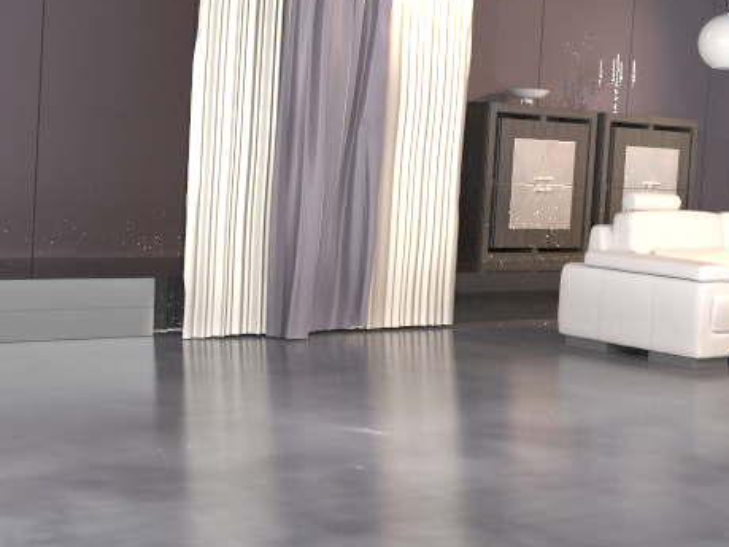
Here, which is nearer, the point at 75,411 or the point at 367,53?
the point at 75,411

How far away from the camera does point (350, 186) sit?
7633 millimetres

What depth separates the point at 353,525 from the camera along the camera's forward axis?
3.81 m

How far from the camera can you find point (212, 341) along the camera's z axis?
7.11 m

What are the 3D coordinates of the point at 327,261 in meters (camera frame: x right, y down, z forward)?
(-0.20, -0.06, 7.53)

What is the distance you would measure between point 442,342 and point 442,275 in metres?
0.70

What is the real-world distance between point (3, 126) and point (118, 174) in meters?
0.77

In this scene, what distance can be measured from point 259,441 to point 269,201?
274 centimetres

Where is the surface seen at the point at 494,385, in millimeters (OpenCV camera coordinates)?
(575, 495, 6294)

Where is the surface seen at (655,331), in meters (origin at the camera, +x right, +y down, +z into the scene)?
(1.49, 0.30, 7.32)

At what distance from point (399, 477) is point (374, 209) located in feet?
11.0

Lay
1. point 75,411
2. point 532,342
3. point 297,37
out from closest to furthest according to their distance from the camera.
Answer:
point 75,411 → point 297,37 → point 532,342

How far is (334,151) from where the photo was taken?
7.43 m

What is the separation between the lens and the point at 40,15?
765 cm

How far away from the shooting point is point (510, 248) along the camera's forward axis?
32.8 feet

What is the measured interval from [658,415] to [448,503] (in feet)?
6.32

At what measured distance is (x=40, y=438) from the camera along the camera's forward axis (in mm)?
4617

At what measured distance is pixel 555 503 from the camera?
421cm

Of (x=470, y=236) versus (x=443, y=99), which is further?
(x=470, y=236)

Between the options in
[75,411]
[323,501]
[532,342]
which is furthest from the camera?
[532,342]

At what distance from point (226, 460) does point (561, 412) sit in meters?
1.75

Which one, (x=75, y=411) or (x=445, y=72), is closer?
(x=75, y=411)

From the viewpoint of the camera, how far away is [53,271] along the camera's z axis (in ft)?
23.4
